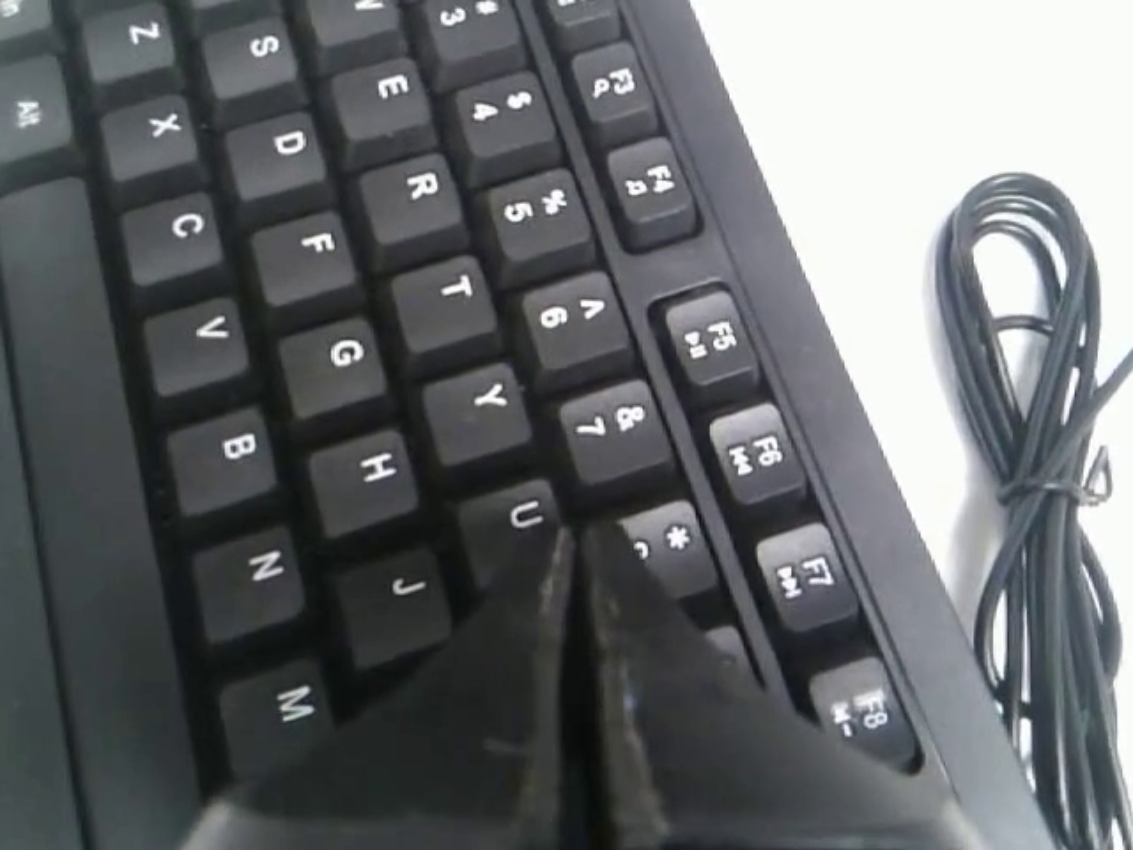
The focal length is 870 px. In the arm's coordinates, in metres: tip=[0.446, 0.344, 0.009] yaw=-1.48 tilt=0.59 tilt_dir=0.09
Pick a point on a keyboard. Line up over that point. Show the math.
Keyboard: pixel (386, 291)
Going straight down, the gripper lands at: (575, 634)
Gap right in the image: about -0.030 m
Gap up in the image: about 0.051 m
Image right, in the arm's axes = (cos(yaw), sin(yaw)) = (cos(-1.48), sin(-1.48)) = (0.091, -0.996)
Image up, in the arm's axes = (-sin(yaw), cos(yaw)) = (0.996, 0.091)
Move = gap right * image right + gap up * image up = -0.030 * (0.091, -0.996) + 0.051 * (0.996, 0.091) = (0.048, 0.035) m
New position = tip + move = (0.446, 0.344) + (0.048, 0.035) = (0.494, 0.379) m
Length of the move = sqrt(0.048^2 + 0.035^2) = 0.059 m
Lined up to begin with (within 0.02 m)? 0.059 >= 0.02, so no
